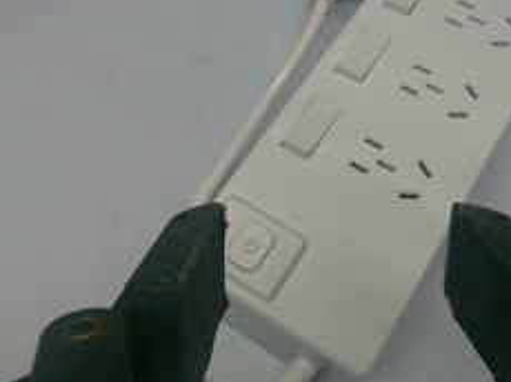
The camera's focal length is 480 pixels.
The depth at the switch near (318, 116) is 203 mm.
Measured across, the power button near (252, 245) comes to 14 mm.
The power button near (252, 245) lies at roughly 182 mm from the camera.
